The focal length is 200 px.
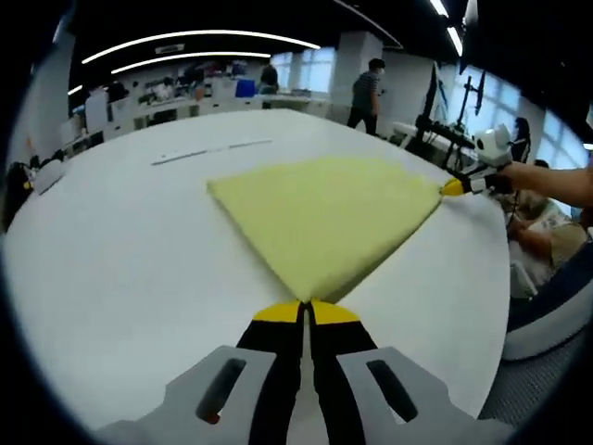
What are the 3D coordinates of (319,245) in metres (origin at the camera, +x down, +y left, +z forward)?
(0.026, -0.014, 0.188)

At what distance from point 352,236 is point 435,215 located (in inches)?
7.17

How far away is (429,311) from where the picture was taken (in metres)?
0.139

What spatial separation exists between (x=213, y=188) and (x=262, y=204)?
0.079 m

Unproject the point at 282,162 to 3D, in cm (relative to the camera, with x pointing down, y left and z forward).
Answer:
(-10.1, 4.2, 34.7)

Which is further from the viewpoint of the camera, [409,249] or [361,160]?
[361,160]

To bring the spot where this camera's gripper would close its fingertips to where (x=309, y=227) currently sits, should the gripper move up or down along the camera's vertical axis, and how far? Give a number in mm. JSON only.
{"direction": "up", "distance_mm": 41}

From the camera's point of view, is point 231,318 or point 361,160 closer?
point 231,318

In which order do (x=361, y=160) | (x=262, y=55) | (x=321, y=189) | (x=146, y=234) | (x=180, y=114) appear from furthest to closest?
(x=262, y=55)
(x=180, y=114)
(x=361, y=160)
(x=321, y=189)
(x=146, y=234)

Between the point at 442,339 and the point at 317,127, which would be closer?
the point at 442,339

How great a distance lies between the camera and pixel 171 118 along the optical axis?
3.052 m

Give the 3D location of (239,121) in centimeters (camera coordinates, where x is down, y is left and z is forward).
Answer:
(-35.5, 24.1, 63.5)

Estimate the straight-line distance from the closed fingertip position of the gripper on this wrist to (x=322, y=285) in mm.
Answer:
32

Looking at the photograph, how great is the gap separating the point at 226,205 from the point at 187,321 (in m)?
0.142

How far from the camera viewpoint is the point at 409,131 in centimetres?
167.3

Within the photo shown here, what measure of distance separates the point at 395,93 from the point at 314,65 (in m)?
2.140

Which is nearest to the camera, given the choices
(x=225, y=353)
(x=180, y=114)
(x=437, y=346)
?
(x=225, y=353)

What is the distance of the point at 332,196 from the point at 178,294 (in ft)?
0.710

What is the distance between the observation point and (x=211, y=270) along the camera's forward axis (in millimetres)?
151

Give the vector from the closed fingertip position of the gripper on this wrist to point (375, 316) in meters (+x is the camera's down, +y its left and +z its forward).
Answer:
(0.028, -0.059, 0.012)

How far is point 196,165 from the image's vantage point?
308mm

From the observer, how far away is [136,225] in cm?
17.0

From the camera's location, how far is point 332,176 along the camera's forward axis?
31.8 centimetres

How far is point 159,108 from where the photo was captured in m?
1.463

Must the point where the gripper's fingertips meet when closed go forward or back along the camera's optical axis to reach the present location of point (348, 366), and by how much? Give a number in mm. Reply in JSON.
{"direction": "back", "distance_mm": 71}

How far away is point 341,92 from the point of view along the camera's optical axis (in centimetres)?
356.0

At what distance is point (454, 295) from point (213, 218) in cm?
27.8
